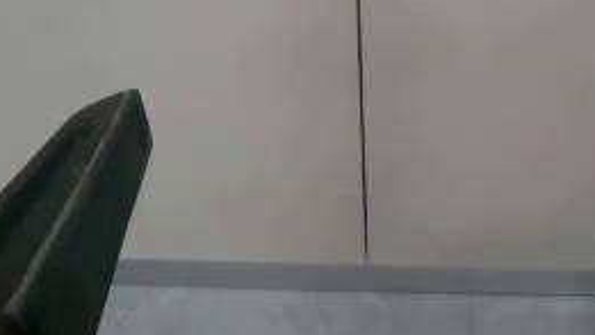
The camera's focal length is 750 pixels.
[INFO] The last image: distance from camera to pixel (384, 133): 27.7 inches
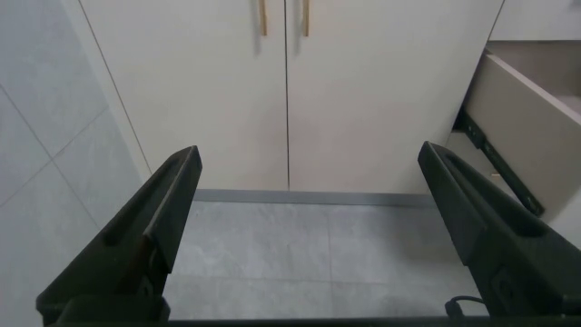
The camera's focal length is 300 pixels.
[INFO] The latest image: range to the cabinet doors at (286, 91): 27.5 inches
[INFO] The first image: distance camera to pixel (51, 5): 25.6 inches
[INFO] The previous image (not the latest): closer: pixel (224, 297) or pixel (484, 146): pixel (484, 146)
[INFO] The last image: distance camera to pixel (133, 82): 27.7 inches
